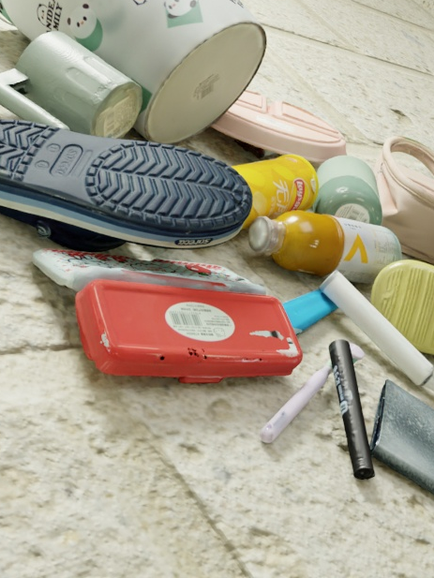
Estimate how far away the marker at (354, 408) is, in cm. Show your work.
Edge pixels: (338, 339), (364, 479)
Physical span across the line of sight ≈ 12.1 cm
Span in pixels = √((364 - 338)² + (479 - 339)²) = 142 px
Focal length ≈ 860 px
Depth = focal length · physical span / span in pixels = 860 · 12.1 / 142 = 73.3 cm
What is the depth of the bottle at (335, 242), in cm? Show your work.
Edge pixels: (248, 229), (402, 258)
Physical span across the line of sight ≈ 17.0 cm
Span in pixels = √((402 - 248)² + (258 - 229)²) = 157 px
Depth = focal length · physical span / span in pixels = 860 · 17.0 / 157 = 93.1 cm
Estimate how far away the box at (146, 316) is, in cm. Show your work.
Edge pixels: (33, 255), (300, 360)
Physical span across the line of sight ≈ 23.6 cm
Span in pixels = √((300 - 33)² + (360 - 255)²) = 287 px
Depth = focal length · physical span / span in pixels = 860 · 23.6 / 287 = 70.7 cm
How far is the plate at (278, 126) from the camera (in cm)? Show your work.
Edge pixels: (226, 110), (346, 150)
Physical span across the line of sight ≈ 16.9 cm
Span in pixels = √((346 - 226)² + (150 - 110)²) = 126 px
Depth = focal length · physical span / span in pixels = 860 · 16.9 / 126 = 115.3 cm
